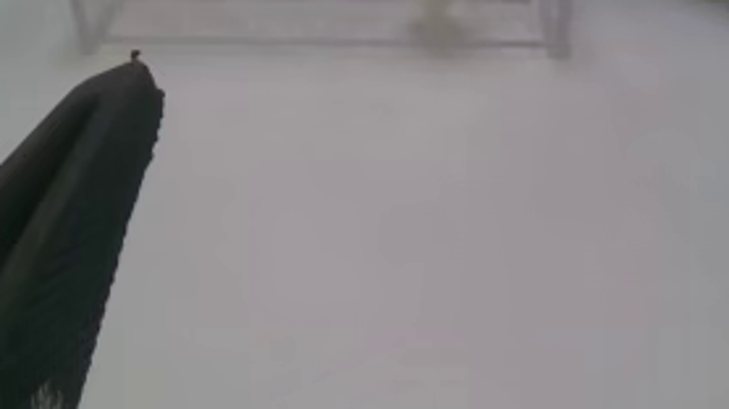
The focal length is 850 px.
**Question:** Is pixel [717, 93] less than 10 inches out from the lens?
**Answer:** no

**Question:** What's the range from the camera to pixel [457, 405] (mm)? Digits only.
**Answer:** 269

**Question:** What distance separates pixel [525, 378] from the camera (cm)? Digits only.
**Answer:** 27.5

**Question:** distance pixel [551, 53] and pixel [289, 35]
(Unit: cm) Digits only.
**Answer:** 12.8

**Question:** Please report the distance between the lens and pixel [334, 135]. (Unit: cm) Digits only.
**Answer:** 36.5

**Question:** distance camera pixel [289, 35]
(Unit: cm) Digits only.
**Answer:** 41.7

